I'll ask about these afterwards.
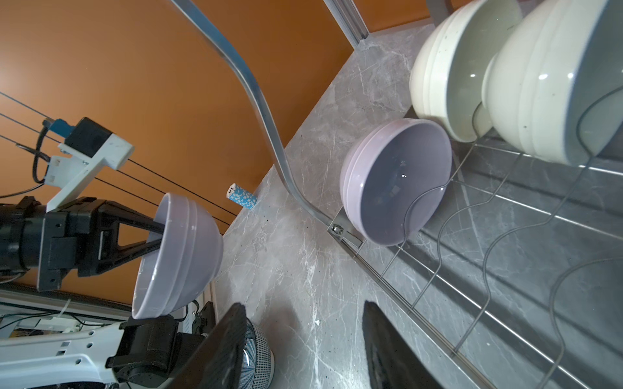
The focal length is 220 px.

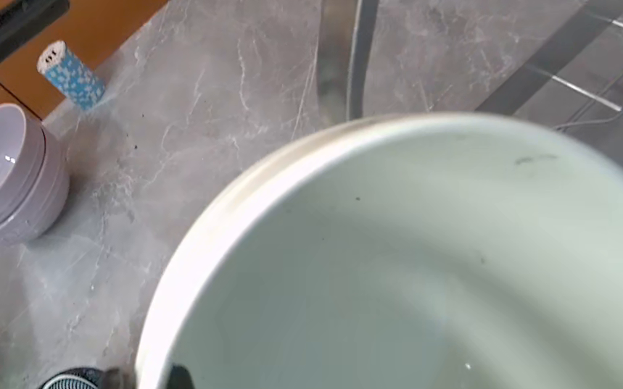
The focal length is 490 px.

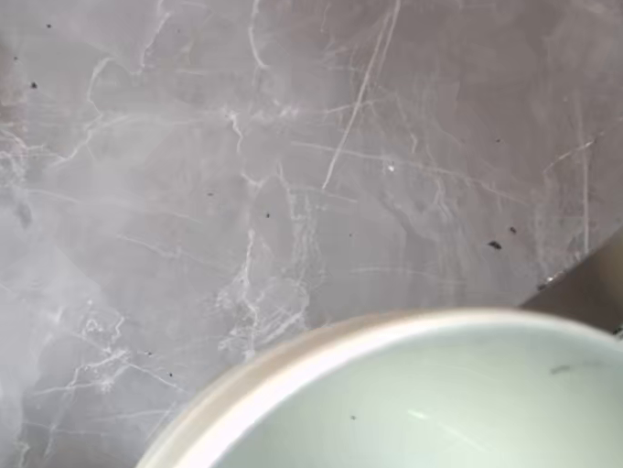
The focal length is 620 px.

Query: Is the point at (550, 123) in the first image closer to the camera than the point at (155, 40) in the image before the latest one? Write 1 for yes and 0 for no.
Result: 1
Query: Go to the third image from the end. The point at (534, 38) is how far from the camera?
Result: 13.3 cm
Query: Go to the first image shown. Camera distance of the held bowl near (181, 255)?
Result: 19.8 cm
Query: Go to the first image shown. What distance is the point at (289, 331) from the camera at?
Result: 32.2 cm
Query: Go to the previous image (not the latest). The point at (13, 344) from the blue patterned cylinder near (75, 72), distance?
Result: 25.0 cm
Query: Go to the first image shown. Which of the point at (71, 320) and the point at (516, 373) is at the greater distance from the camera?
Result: the point at (71, 320)
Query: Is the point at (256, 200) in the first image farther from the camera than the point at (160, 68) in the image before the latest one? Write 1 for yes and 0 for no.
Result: 1
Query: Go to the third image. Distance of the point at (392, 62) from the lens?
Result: 32.5 cm
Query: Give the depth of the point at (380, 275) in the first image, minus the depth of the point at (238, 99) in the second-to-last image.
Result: -16.4 cm
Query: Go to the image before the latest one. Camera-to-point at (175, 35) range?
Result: 49.7 cm
